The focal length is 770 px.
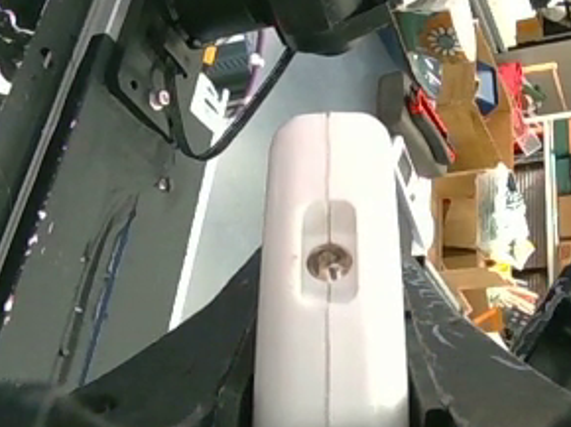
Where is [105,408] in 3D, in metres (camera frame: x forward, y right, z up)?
(0.073, -0.016, -0.018)

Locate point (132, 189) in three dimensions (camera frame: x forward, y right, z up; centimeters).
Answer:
(46.9, -9.1, 1.5)

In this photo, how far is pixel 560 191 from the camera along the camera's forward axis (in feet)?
13.133

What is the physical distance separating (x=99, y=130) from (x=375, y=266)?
385mm

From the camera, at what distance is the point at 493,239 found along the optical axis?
8.694 feet

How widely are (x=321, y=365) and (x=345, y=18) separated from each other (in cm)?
39.2

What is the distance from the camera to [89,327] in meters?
0.429

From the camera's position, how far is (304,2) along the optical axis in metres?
0.446

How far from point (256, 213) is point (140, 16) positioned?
18.4cm

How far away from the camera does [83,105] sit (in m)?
0.441

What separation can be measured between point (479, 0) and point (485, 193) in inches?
60.12

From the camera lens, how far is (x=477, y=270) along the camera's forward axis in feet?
8.707

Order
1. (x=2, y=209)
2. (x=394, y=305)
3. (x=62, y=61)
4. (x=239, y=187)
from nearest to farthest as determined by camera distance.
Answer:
(x=394, y=305), (x=2, y=209), (x=62, y=61), (x=239, y=187)

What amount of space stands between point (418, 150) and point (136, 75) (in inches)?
19.07

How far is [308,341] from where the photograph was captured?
3.30 inches

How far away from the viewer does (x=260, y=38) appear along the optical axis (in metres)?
0.616

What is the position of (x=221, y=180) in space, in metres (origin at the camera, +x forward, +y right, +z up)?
(0.559, -0.045, 0.025)

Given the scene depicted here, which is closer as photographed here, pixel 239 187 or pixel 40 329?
pixel 40 329

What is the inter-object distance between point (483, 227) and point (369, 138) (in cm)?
264.8

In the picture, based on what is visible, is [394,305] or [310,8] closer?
[394,305]

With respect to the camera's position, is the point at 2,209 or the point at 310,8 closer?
the point at 2,209

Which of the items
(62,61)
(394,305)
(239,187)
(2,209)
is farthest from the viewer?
(239,187)

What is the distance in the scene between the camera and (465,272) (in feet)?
8.758
